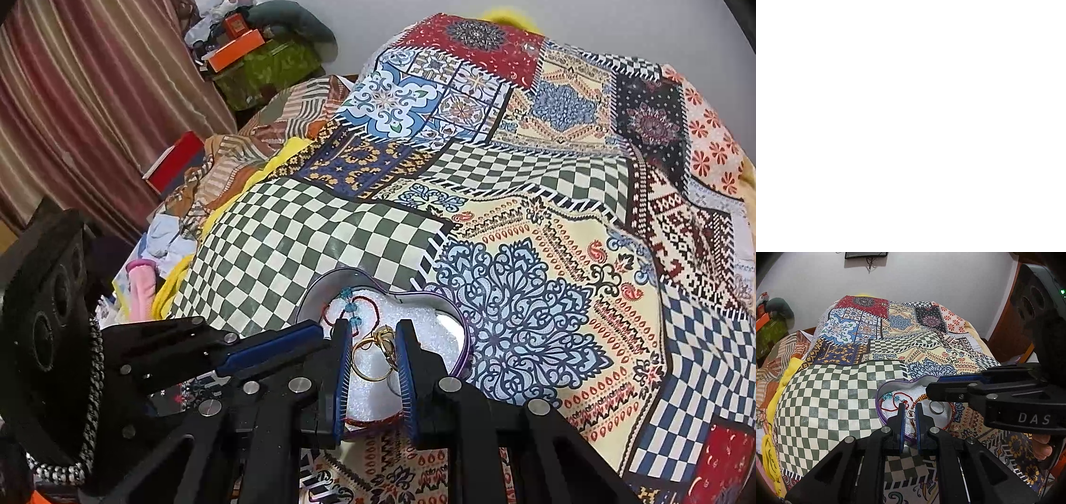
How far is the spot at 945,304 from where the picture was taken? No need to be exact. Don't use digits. Forty-nine inches.
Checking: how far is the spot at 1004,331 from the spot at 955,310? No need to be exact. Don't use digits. Thirty-seven inches.
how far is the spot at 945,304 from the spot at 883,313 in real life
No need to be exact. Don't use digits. Forty-five inches.
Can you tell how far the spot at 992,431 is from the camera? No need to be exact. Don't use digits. Five inches.
